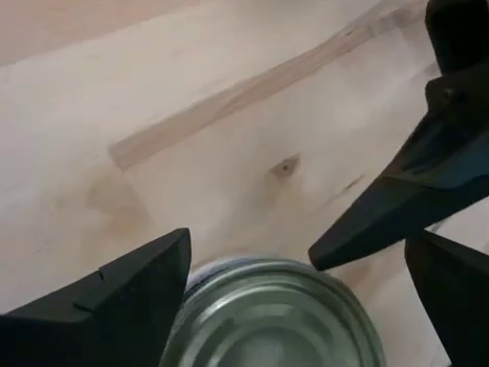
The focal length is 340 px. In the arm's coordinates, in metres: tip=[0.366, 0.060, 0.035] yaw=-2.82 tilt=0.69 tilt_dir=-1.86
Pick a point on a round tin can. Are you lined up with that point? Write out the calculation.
Round tin can: at (271, 315)
Going straight down, the gripper lands at: (301, 240)
Offset right in the picture: about -0.002 m
Offset up in the picture: about -0.026 m
Picture right, in the arm's axes = (cos(yaw), sin(yaw)) = (cos(-2.82), sin(-2.82)) = (-0.949, -0.316)
Picture up, in the arm's axes = (-sin(yaw), cos(yaw)) = (0.316, -0.949)
Move = offset right * picture right + offset up * picture up = -0.002 * (-0.949, -0.316) + (-0.026) * (0.316, -0.949) = (-0.006, 0.025) m
Target = tip + move = (0.366, 0.060) + (-0.006, 0.025) = (0.360, 0.085) m
Distance to move = sqrt((-0.006)^2 + 0.025^2) = 0.026 m
Lined up (within 0.02 m)? 0.026 >= 0.02, so no
